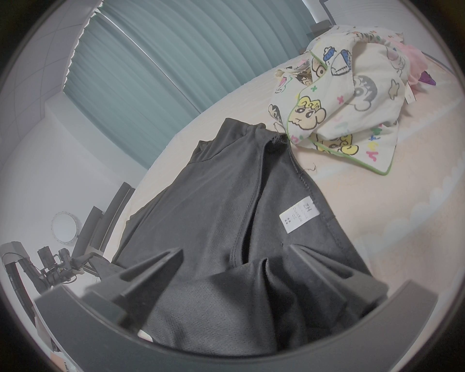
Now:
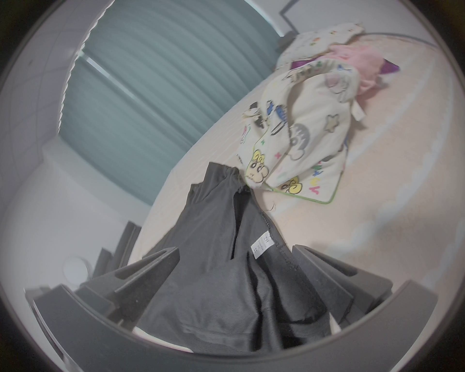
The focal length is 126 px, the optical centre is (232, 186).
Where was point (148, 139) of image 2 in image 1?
[156, 100]
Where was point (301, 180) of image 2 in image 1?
[355, 142]
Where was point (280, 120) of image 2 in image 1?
[345, 65]
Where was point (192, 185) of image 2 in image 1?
[200, 142]
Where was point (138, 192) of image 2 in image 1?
[138, 154]
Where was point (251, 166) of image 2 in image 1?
[297, 111]
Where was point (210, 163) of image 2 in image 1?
[227, 119]
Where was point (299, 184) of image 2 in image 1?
[354, 146]
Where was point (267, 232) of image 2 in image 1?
[307, 198]
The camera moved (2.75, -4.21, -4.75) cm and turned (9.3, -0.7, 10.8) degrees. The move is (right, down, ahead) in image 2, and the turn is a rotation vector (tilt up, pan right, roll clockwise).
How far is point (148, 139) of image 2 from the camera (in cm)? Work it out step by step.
Same point in image 1: (156, 100)
Lens distortion: too large to triangulate
Depth ≈ 143.6 cm
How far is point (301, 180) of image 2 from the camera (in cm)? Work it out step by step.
Same point in image 1: (355, 142)
Lens distortion: too large to triangulate
Depth ≈ 13.9 cm
